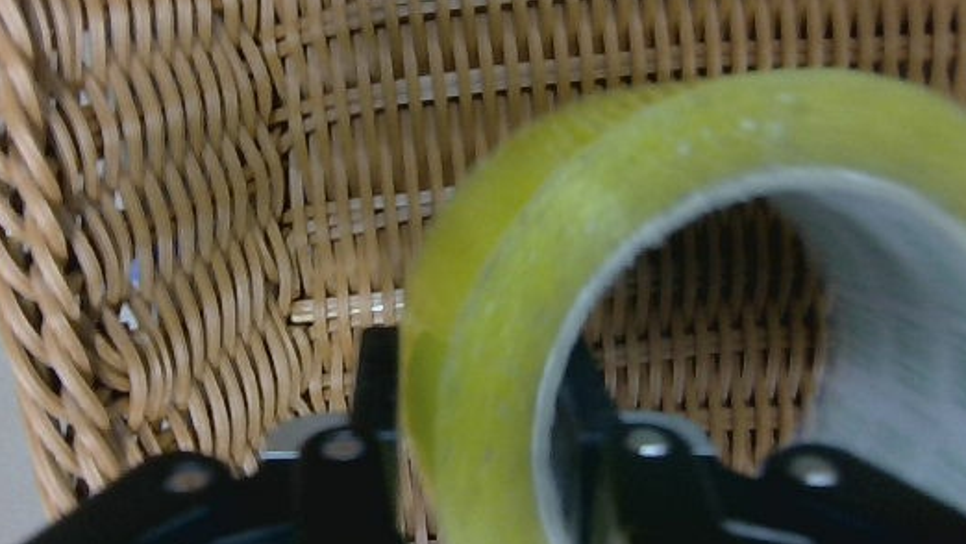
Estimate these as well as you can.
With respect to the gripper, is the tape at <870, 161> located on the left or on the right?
right
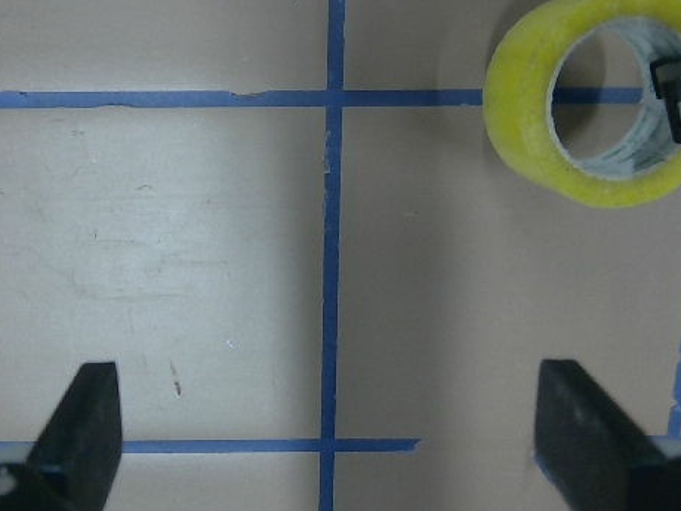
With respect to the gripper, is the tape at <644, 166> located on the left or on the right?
right
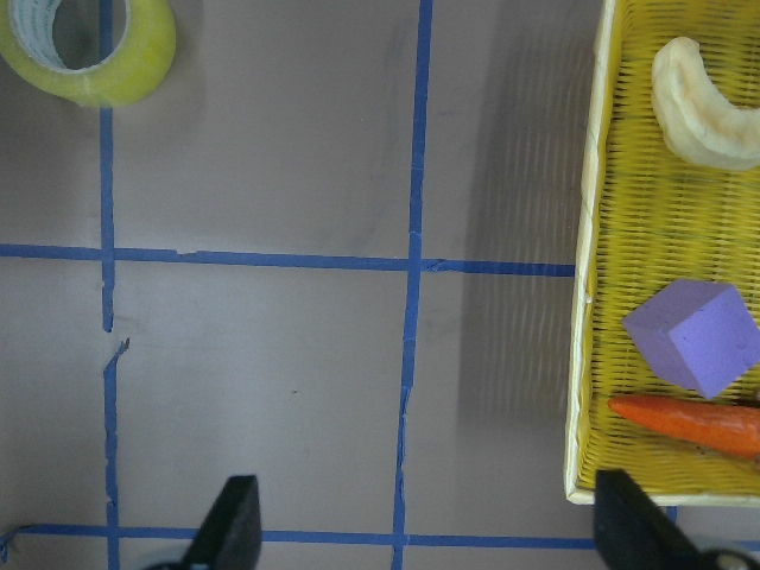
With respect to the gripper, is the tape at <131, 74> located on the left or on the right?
left
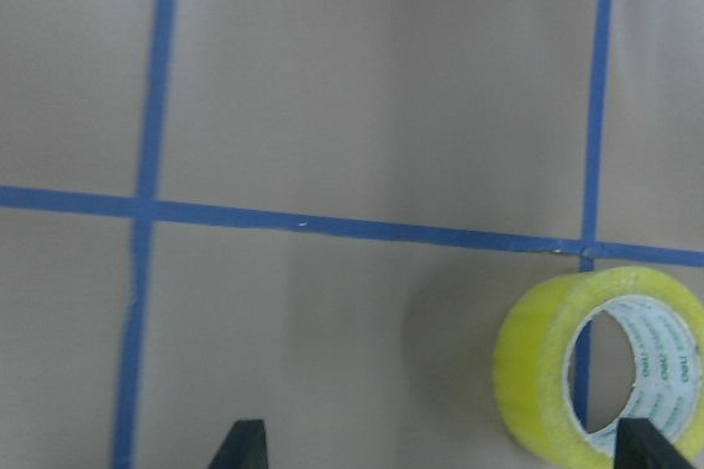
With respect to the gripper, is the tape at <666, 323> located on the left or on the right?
right
